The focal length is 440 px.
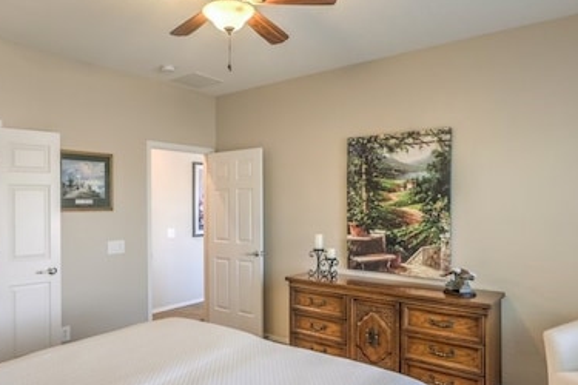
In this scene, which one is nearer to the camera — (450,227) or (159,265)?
(450,227)

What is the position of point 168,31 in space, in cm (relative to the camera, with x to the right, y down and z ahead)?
(-90, -118, 325)

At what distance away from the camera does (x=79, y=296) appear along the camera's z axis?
12.2 ft

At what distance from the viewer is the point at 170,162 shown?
240 inches

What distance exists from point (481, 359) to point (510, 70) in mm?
2072

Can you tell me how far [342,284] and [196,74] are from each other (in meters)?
2.39

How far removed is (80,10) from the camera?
112 inches

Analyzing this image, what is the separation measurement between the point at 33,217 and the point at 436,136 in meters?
3.30

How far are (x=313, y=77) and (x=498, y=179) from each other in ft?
6.31

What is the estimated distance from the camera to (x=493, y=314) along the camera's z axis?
10.2ft

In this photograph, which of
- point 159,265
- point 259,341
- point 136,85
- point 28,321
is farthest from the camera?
point 159,265

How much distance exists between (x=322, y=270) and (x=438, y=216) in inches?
44.1

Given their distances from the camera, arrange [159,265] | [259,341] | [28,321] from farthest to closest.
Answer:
[159,265], [28,321], [259,341]

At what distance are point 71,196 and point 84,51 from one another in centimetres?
123

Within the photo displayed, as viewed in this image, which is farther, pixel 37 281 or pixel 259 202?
pixel 259 202

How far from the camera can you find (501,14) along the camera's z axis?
318 centimetres

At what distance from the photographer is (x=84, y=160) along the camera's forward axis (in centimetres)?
383

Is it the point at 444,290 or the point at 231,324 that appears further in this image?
the point at 231,324

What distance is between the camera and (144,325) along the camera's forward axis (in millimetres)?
2549

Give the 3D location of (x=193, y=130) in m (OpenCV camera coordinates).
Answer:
(-1.08, -0.68, 4.84)

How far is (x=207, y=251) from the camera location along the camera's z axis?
489cm

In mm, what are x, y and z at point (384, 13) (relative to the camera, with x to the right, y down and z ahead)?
(616, -1182, 3077)

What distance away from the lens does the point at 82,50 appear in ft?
11.6
